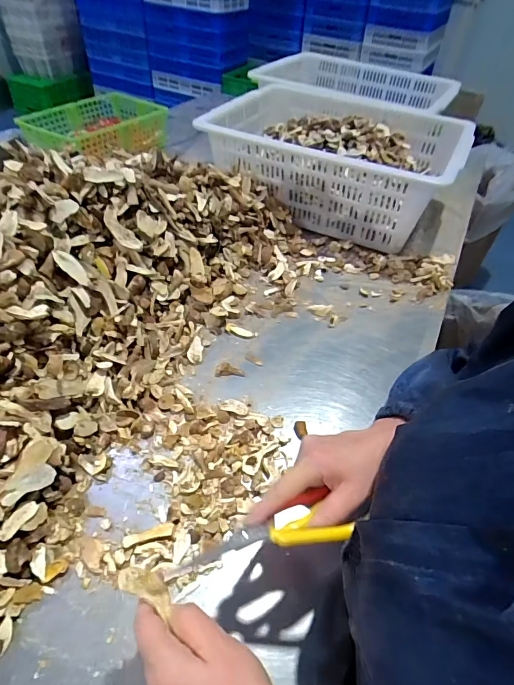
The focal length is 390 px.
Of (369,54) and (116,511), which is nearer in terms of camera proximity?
(116,511)

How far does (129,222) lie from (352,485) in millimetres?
526

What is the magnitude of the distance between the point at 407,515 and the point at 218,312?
0.470 m

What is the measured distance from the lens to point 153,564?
0.403 m

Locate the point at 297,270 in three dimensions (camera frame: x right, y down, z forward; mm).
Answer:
(80, -142, 780)

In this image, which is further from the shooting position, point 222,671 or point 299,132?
point 299,132

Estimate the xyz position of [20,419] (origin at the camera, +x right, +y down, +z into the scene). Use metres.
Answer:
(-0.255, 0.084, 0.425)

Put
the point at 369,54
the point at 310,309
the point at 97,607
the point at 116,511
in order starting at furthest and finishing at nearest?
the point at 369,54, the point at 310,309, the point at 116,511, the point at 97,607

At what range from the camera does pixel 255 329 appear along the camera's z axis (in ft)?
2.166

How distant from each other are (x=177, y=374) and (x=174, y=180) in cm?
37.1

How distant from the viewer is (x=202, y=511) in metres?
0.445

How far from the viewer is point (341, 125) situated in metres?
0.854

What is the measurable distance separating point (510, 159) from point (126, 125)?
1.502 m

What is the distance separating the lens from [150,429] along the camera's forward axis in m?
0.516

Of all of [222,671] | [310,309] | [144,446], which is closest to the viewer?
[222,671]

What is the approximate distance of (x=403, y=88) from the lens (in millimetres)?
1276

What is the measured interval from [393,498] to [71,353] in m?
0.446

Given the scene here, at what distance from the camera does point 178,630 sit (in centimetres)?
26.4

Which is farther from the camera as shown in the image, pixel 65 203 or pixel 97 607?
pixel 65 203

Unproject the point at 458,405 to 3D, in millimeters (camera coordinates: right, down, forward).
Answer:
(138, 44, 267)

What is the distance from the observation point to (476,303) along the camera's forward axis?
0.925 metres

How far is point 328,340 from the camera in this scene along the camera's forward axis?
66.5 centimetres

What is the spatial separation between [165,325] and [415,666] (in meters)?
0.529
